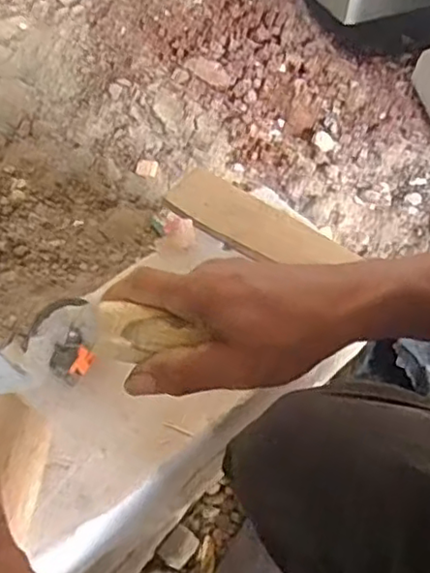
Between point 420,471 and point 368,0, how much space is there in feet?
2.771

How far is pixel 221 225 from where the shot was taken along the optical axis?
710 millimetres

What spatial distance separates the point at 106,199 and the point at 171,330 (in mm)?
724

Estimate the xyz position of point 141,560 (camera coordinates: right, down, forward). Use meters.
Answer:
(-0.078, 0.288, 0.717)

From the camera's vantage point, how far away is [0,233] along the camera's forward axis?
3.279ft

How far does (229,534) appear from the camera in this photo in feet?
2.454

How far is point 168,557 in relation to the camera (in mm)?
737

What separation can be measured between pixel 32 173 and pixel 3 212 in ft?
0.291

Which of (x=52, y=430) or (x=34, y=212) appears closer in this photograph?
(x=52, y=430)

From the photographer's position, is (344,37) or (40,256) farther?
(344,37)

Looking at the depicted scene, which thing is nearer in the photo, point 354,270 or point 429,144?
point 354,270

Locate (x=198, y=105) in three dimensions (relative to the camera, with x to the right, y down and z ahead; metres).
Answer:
(-0.029, -0.307, 1.060)

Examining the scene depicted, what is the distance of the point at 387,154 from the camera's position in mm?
1017

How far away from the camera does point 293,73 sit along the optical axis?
1.036 m

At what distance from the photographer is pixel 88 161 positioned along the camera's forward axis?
3.487ft

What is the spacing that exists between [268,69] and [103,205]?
360mm

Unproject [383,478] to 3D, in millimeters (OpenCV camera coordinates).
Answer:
(122, 137, 482)

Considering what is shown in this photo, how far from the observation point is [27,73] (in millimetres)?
1135

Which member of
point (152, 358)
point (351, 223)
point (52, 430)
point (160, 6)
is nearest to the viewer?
point (152, 358)

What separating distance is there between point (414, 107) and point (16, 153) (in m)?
0.675

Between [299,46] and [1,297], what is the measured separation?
24.64 inches

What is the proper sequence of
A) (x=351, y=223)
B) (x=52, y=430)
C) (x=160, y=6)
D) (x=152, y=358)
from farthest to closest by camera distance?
(x=160, y=6), (x=351, y=223), (x=52, y=430), (x=152, y=358)

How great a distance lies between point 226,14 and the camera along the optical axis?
1.069 metres
